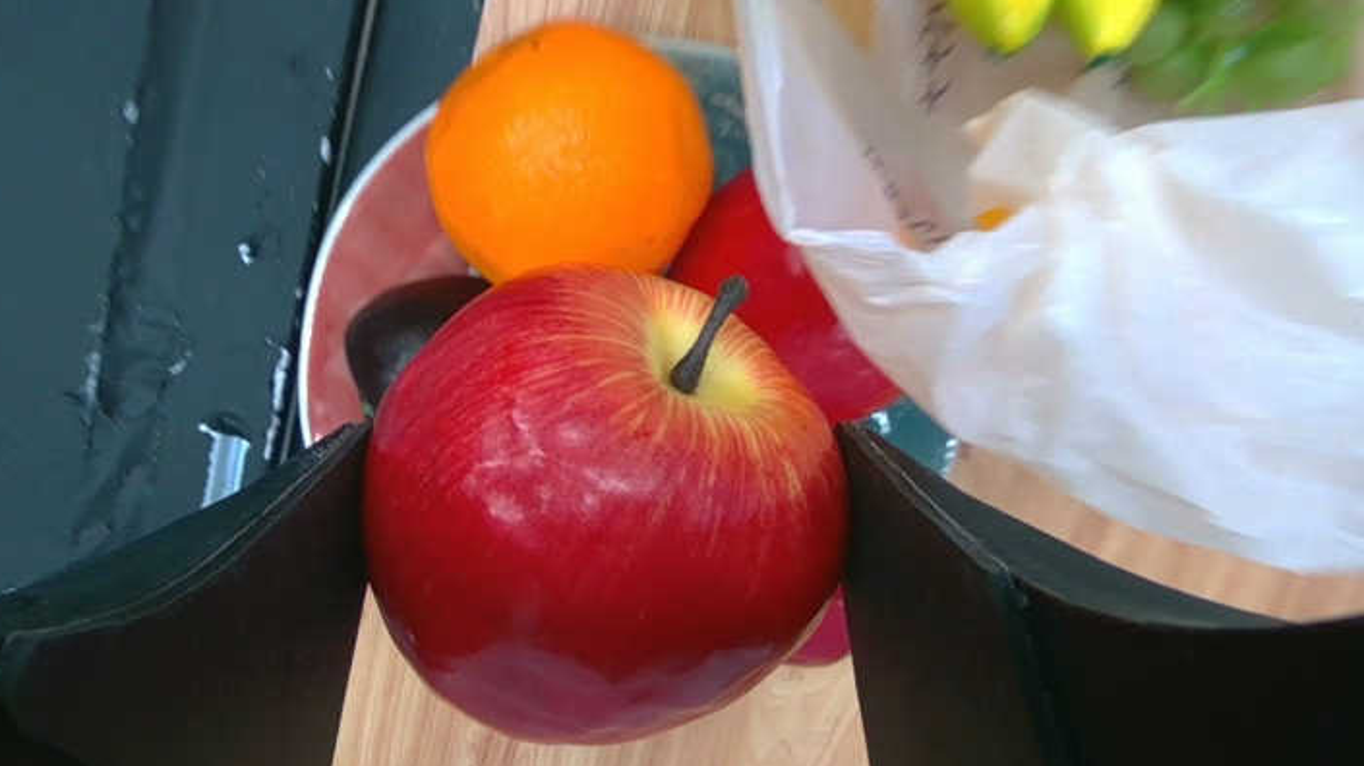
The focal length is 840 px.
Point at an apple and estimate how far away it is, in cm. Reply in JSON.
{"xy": [606, 511], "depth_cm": 10.8}
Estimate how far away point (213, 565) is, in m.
0.088
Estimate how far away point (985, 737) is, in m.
0.085
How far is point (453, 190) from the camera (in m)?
0.208
